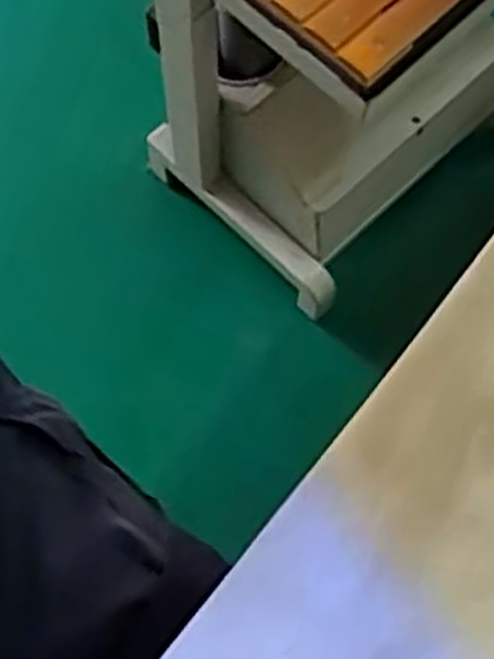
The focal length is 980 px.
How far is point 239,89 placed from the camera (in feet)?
3.244

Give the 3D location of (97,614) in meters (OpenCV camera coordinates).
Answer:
(-0.072, 0.136, 0.476)

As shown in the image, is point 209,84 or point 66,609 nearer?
point 66,609

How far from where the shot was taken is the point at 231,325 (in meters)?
1.204

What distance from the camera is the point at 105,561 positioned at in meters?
0.504

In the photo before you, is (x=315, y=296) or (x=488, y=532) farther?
(x=315, y=296)

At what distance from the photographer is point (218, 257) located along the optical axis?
1.195m

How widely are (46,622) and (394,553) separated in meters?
0.213

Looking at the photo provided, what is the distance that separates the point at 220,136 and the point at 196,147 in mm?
46

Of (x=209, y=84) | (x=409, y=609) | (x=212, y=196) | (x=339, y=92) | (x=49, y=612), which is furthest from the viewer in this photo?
(x=212, y=196)

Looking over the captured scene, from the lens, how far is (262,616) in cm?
31.4

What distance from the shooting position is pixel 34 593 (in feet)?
1.545

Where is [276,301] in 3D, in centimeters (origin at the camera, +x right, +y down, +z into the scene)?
(3.5, -3.4, 116.0)

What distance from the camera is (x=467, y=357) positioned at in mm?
344

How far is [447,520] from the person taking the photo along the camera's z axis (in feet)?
1.072

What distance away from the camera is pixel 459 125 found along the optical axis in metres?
1.139

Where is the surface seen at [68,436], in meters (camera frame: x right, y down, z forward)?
(-0.099, 0.059, 0.546)

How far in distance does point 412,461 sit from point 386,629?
2.14 inches

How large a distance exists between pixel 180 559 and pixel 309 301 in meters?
0.618

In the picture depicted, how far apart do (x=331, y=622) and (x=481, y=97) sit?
932 mm

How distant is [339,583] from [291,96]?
0.744 meters

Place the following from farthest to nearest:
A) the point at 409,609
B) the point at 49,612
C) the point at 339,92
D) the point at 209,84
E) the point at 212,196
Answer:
the point at 212,196, the point at 209,84, the point at 339,92, the point at 49,612, the point at 409,609

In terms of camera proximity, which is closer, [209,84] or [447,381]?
[447,381]
